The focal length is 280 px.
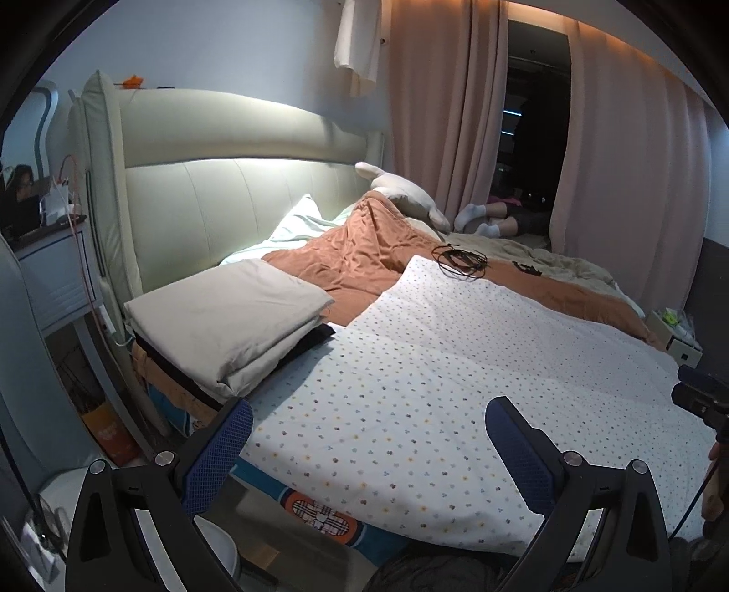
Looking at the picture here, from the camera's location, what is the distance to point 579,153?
1.063 meters

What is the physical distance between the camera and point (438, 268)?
976 millimetres

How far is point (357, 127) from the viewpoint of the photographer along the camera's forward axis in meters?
1.529

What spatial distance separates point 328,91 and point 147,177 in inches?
48.09

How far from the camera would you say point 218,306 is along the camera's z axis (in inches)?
17.54

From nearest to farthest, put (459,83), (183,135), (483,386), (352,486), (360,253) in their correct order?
(352,486), (483,386), (183,135), (360,253), (459,83)

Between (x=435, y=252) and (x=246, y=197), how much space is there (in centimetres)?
74.1

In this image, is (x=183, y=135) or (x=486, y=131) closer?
(x=183, y=135)

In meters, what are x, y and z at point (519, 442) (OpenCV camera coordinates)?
(0.051, 0.042, 0.075)

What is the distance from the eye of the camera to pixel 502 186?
2026 millimetres

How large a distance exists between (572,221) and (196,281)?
184.9 centimetres

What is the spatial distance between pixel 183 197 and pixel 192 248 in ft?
0.517

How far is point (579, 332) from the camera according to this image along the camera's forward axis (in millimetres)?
733

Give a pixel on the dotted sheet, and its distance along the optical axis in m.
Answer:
[447, 364], 0.548 m

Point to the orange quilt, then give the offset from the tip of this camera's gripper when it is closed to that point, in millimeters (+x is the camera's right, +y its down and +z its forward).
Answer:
(365, 254), offset (-3, -260, 893)

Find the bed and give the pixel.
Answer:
(319, 505)

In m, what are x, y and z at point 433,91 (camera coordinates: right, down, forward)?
(0.437, -1.440, 1.329)

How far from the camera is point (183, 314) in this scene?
1.304 feet

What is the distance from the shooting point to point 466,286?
0.923 m

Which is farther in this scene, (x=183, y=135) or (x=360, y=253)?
(x=360, y=253)
